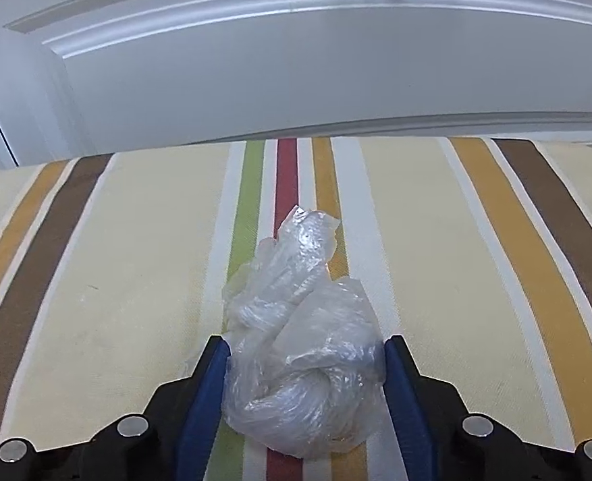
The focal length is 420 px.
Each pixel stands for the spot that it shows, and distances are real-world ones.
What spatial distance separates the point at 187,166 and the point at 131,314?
0.107m

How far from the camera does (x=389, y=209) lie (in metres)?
0.202

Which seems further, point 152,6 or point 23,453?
point 152,6

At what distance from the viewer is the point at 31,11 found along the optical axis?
0.833ft

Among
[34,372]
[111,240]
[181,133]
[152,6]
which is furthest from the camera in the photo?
[181,133]

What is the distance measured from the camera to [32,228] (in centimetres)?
21.7

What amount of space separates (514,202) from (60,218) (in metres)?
0.257

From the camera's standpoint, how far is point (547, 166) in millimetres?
220

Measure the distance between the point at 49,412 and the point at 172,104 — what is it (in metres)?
0.278

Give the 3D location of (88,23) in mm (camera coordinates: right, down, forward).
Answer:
(-171, -178, 277)

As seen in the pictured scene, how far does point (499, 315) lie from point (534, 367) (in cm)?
2.7

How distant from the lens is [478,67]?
1.141 feet

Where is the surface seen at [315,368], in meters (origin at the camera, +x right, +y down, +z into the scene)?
(0.005, 0.036, 0.115)

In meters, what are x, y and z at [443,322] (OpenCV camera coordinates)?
(0.058, 0.032, 0.155)

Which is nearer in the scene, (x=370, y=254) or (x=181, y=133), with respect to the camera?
(x=370, y=254)

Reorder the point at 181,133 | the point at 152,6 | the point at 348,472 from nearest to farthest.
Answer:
the point at 348,472 → the point at 152,6 → the point at 181,133

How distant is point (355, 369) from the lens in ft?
0.377

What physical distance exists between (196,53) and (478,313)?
0.943 ft

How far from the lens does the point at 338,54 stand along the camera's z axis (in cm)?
32.8

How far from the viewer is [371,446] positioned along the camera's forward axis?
12.3 cm

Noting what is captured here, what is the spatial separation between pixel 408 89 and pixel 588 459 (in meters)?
0.355

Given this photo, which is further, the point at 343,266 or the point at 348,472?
the point at 343,266

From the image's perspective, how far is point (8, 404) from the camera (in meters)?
0.137
